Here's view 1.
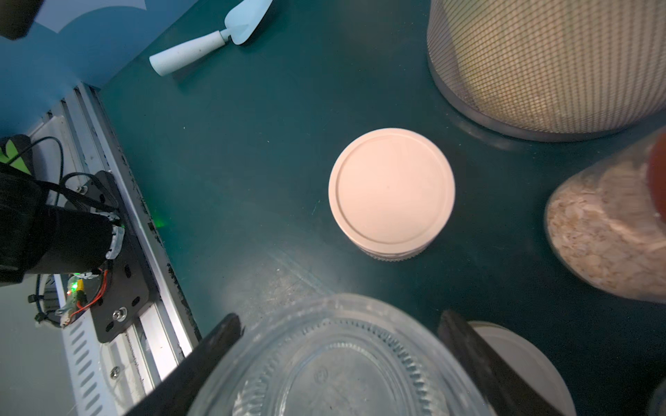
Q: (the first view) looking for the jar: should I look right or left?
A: right
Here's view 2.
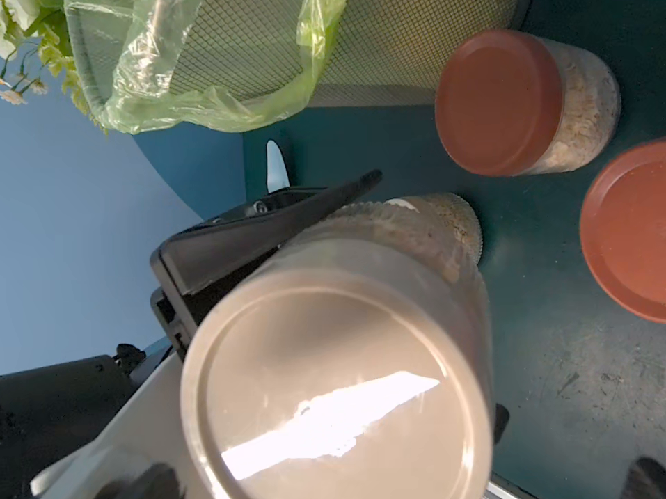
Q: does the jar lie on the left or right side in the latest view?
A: right
